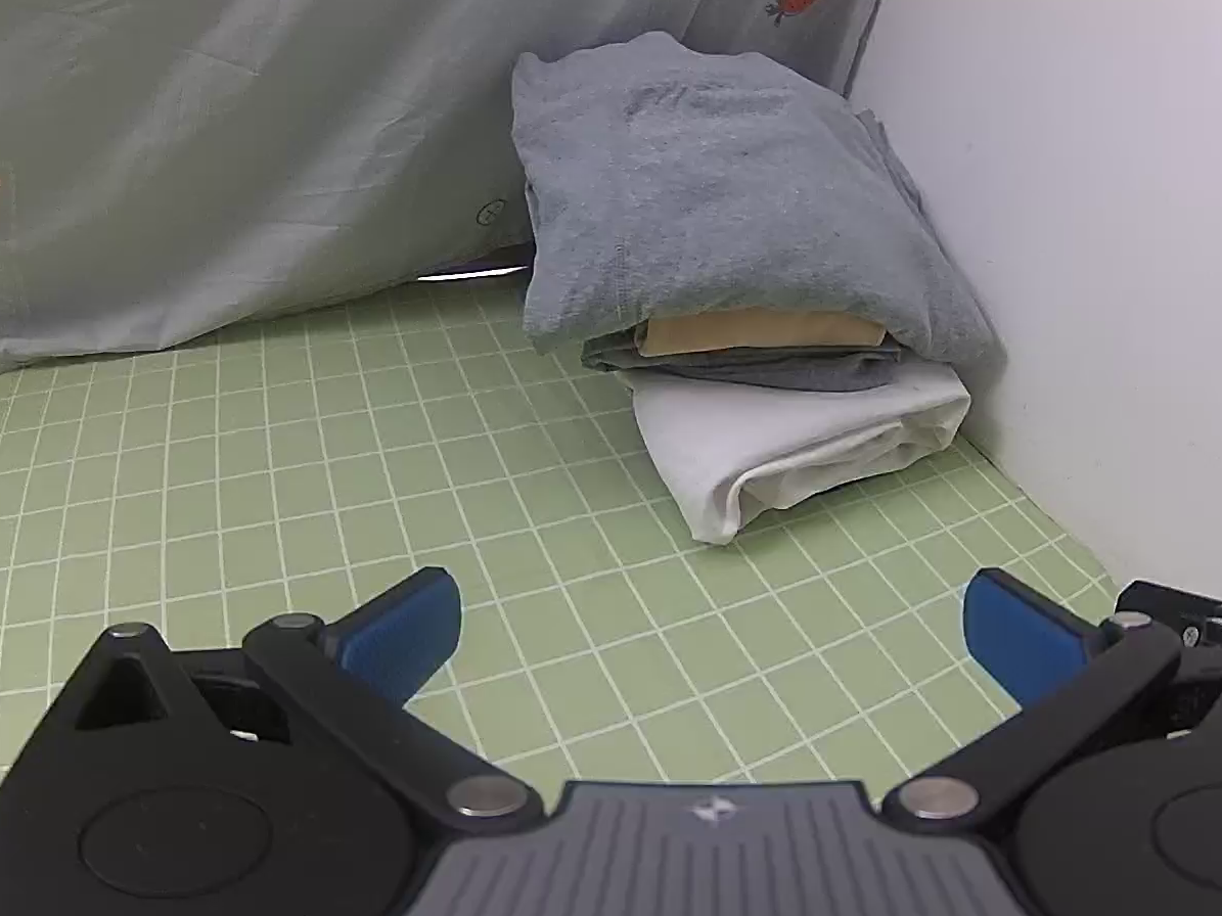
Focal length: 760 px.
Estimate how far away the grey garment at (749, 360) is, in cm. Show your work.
Physical size ≈ 21.3 cm
Edges: (582, 355), (896, 365)
Size in pixels = √((896 - 582)² + (365 - 355)²) = 314 px
Distance = focal length × physical size / size in pixels = 760 × 21.3 / 314 = 51.6 cm
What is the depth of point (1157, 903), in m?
0.041
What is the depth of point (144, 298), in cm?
48.9
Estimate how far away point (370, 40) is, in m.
0.454
